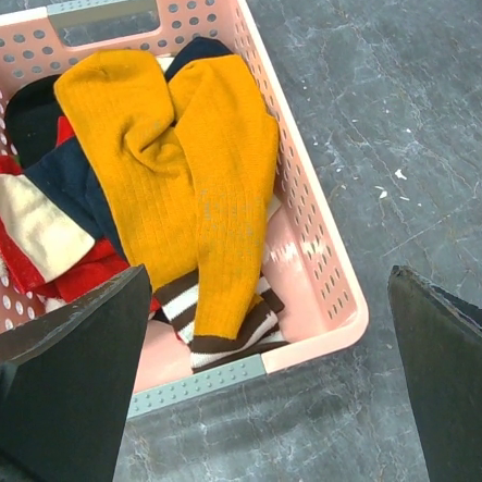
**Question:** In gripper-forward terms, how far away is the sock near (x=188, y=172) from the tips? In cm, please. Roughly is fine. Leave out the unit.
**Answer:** 16

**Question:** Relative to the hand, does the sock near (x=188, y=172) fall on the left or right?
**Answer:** left

